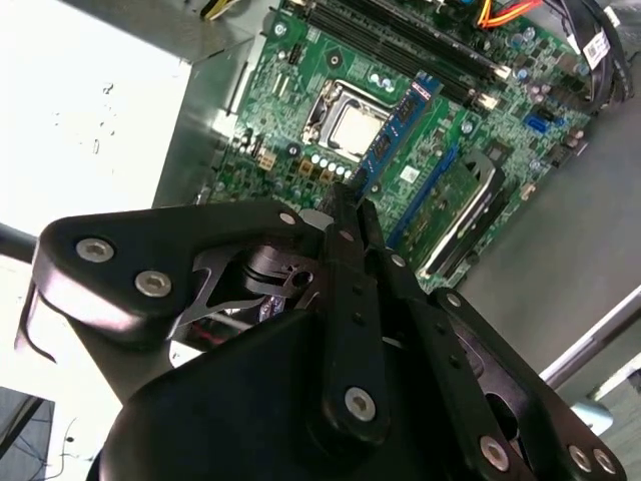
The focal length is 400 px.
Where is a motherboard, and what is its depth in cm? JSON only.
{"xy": [339, 64], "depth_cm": 28.8}
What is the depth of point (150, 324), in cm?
6.9
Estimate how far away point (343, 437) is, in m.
0.061
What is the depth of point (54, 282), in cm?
6.9
